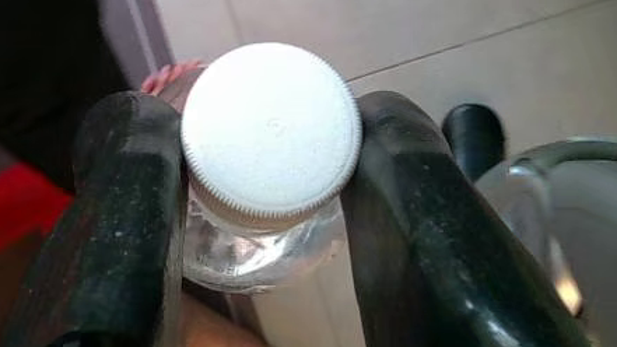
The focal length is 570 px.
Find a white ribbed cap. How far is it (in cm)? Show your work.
Location: (270, 118)
Edges: (182, 137), (360, 137)
Apparent span = 360 − 182 = 178 px
Real span ≈ 2.7 cm
Distance from the camera = focal length × real span ÷ apparent span = 570 × 2.7 ÷ 178 = 8.6 cm
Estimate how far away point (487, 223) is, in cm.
6.3
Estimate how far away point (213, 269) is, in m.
0.12
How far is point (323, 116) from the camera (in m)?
0.09
